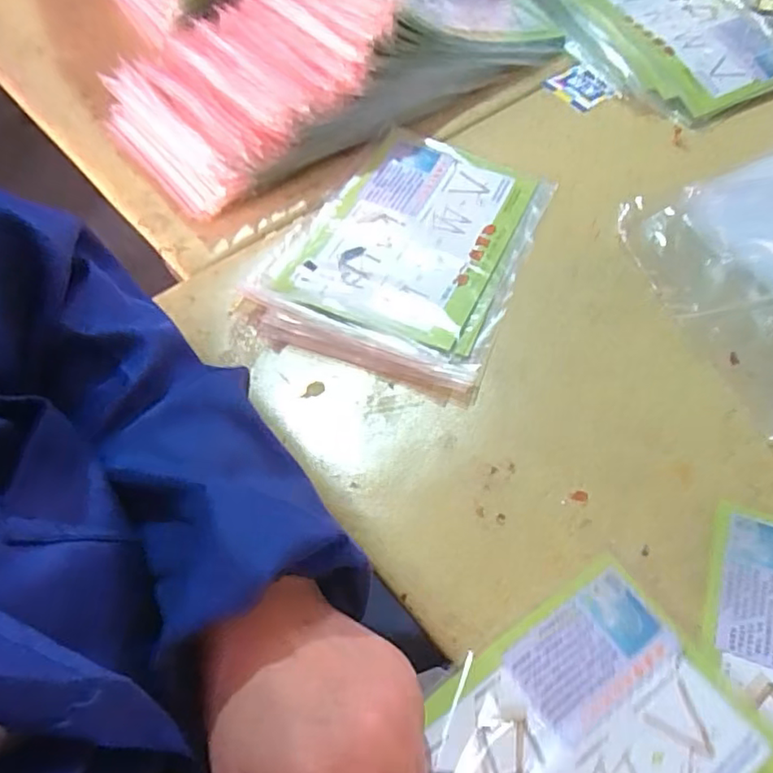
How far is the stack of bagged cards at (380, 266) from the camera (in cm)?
47.1
